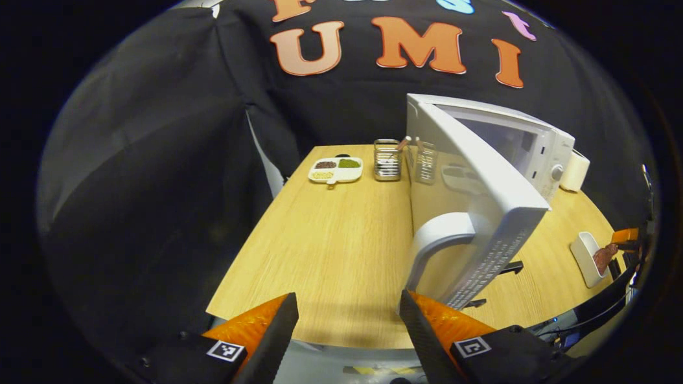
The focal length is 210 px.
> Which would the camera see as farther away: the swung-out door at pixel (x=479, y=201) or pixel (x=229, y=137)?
pixel (x=229, y=137)
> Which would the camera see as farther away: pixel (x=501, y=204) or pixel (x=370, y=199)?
pixel (x=370, y=199)
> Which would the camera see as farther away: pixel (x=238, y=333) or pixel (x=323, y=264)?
pixel (x=323, y=264)
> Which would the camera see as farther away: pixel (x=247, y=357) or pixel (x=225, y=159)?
pixel (x=225, y=159)
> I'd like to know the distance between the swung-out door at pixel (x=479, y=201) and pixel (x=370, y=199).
0.399m
